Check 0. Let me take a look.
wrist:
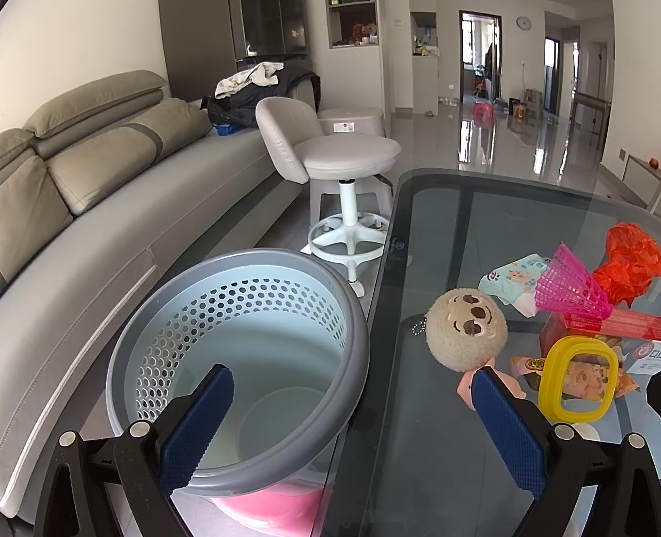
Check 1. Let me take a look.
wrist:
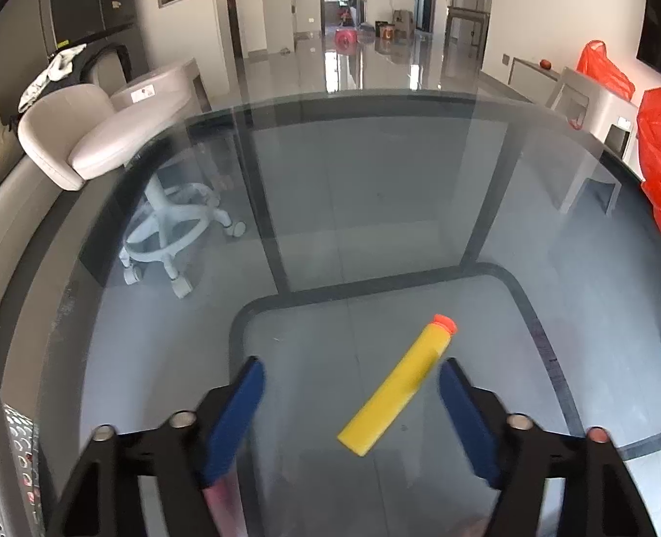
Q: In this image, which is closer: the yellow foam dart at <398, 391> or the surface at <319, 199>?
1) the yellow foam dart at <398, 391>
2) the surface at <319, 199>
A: 1
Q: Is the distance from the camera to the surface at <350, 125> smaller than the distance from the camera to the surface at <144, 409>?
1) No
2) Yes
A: 1
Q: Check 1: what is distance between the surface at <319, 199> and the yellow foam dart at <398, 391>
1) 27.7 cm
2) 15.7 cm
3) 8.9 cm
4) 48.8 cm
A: 2
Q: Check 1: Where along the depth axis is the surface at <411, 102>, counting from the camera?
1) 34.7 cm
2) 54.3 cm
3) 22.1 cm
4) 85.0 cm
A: 1
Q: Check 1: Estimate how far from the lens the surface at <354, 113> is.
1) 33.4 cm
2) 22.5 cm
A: 1
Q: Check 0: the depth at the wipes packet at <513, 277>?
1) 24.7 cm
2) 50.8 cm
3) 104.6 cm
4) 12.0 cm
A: 1
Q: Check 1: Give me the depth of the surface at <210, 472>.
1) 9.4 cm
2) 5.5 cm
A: 2
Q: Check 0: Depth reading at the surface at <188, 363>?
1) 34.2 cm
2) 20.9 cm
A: 1
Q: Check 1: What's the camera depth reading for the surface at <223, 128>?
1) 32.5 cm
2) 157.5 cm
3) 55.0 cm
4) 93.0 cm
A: 1
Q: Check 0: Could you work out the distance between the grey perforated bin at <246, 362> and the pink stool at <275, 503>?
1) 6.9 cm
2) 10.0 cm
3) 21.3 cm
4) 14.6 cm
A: 3
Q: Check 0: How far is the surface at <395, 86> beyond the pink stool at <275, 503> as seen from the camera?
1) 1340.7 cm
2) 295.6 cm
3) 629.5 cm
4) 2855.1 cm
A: 2
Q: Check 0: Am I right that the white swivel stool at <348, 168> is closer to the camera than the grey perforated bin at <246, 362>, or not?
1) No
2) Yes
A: 1
